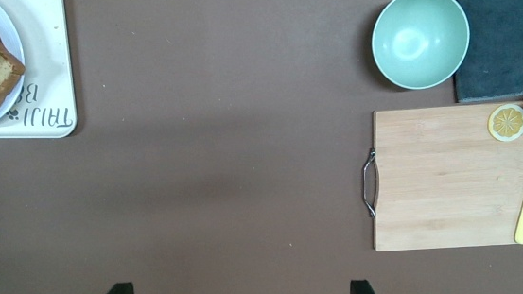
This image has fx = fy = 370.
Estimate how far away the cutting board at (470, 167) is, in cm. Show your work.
True size ≈ 23.4 cm
Edges: (469, 105), (472, 245)
Apparent size = √((472 - 469)² + (245 - 105)²) = 140 px
Distance from the camera = focal length · true size / apparent size = 370 · 23.4 / 140 = 61.8 cm
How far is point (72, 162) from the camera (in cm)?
60.0
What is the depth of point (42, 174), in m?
0.606
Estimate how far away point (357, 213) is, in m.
0.608
